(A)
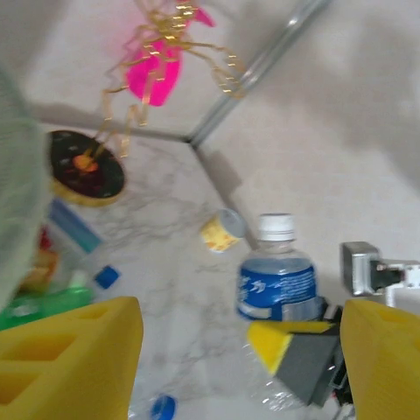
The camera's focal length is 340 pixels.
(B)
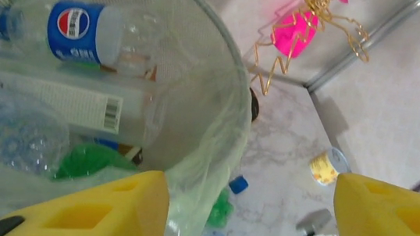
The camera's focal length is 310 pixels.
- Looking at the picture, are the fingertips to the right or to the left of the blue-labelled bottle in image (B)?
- right
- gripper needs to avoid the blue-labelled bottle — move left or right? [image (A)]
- left
